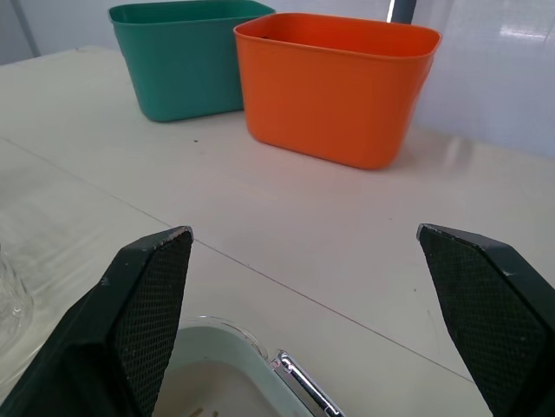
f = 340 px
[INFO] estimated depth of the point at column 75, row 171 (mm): 435
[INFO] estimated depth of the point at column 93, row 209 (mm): 378
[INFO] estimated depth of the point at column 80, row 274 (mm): 307
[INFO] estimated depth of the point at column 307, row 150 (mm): 467
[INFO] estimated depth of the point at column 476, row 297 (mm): 74
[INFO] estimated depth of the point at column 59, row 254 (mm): 325
